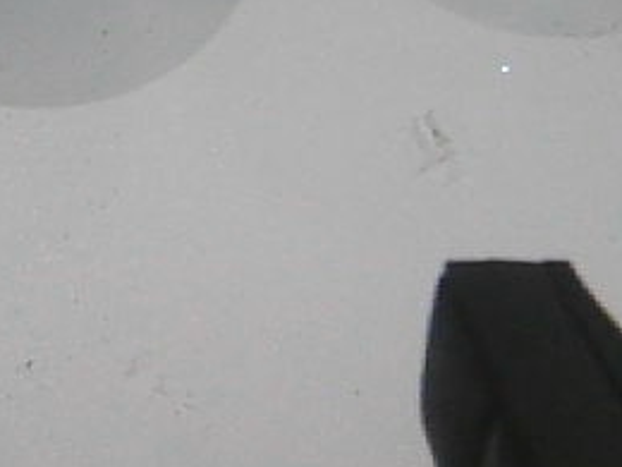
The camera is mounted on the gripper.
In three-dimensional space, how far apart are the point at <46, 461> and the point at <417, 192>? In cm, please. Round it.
13
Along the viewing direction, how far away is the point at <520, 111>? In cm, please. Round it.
36
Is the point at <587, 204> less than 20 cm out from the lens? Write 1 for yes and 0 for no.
0
